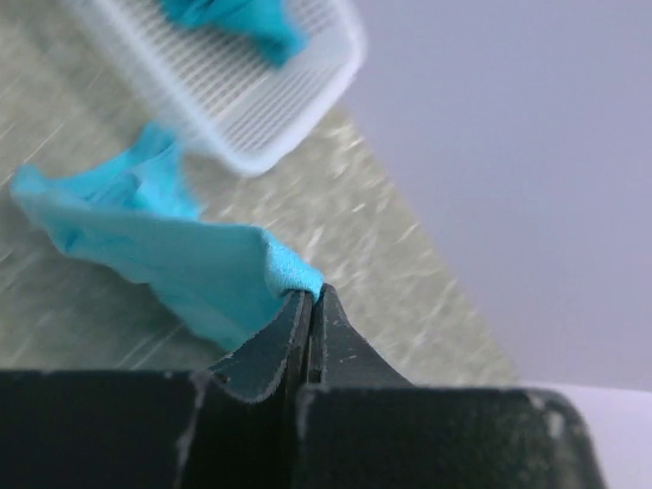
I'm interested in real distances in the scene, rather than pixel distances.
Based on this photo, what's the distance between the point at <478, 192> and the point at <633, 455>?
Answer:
roughly 0.570 m
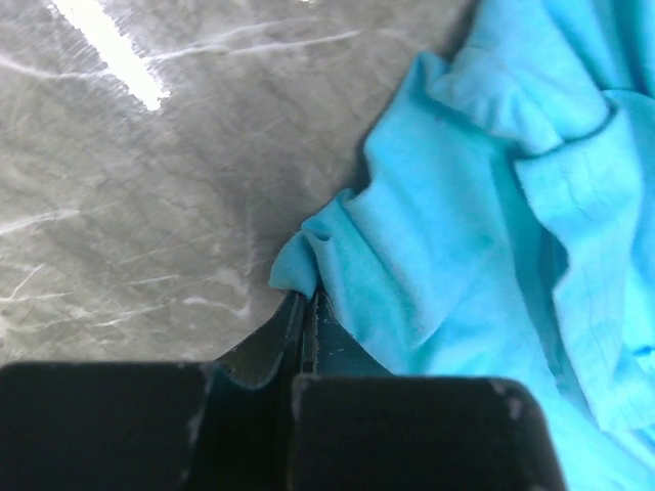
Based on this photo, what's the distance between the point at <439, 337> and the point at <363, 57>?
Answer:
roughly 0.115 m
